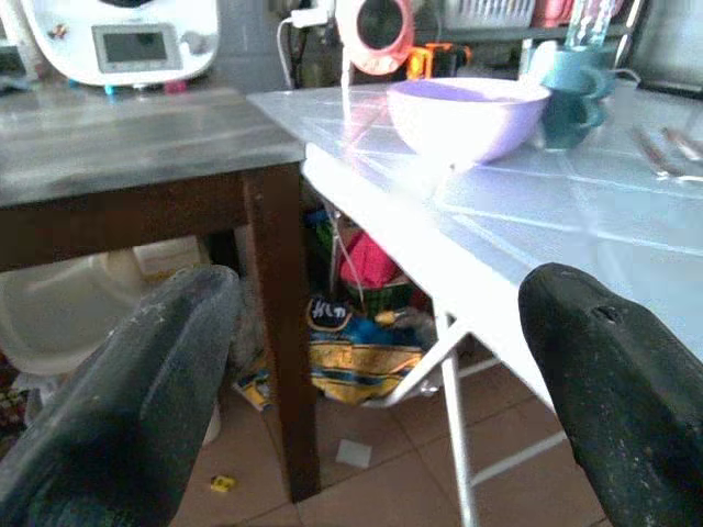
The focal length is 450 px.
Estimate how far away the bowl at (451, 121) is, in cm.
41.0
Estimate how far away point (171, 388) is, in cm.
6.6
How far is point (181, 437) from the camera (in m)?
0.071
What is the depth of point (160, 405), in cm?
6.3
